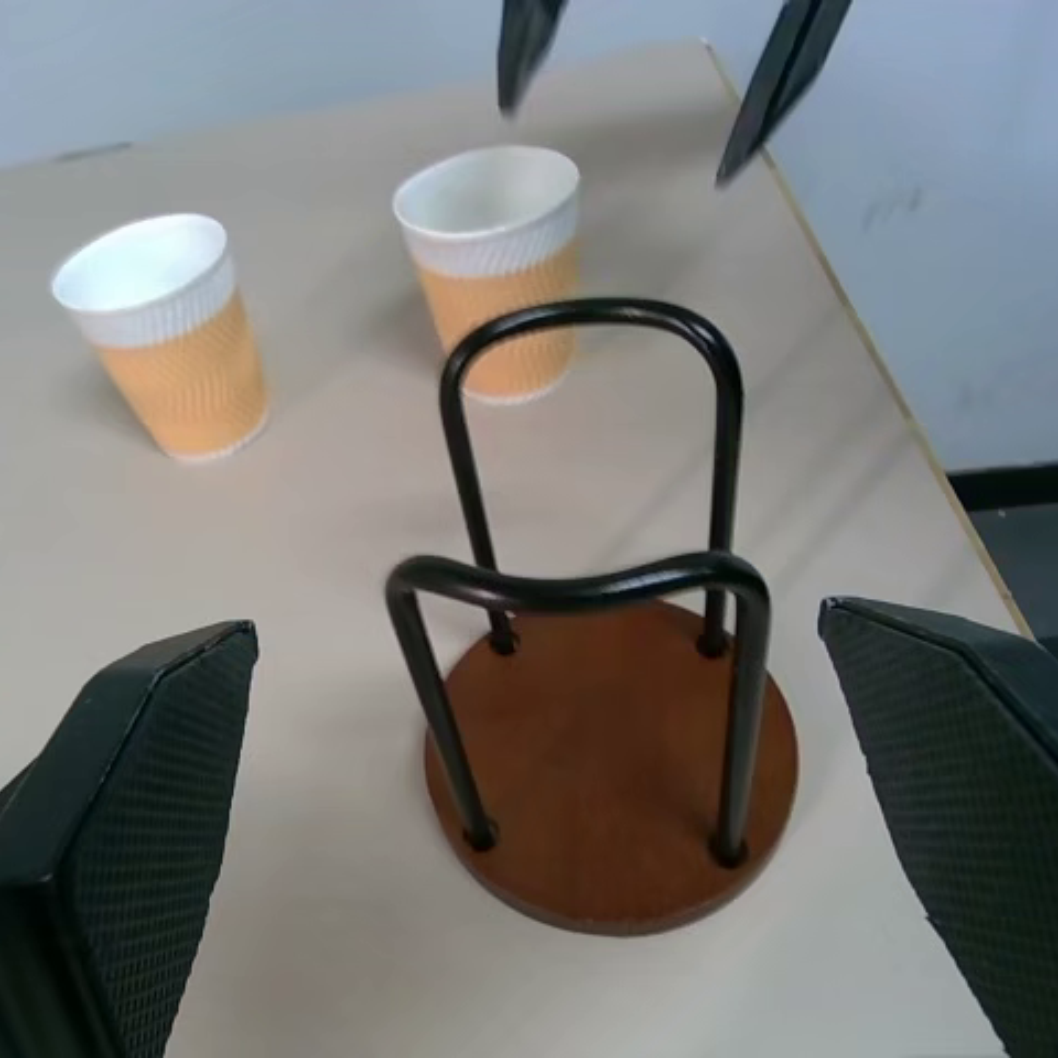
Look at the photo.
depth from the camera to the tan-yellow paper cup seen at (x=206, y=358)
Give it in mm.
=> Roughly 345 mm
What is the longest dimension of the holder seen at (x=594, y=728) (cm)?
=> Roughly 15 cm
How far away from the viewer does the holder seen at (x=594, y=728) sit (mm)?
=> Roughly 251 mm
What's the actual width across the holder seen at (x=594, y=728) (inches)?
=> Roughly 3 in
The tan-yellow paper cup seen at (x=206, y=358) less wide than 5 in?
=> Yes
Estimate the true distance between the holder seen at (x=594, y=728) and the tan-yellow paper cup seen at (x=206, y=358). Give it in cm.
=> Roughly 21 cm
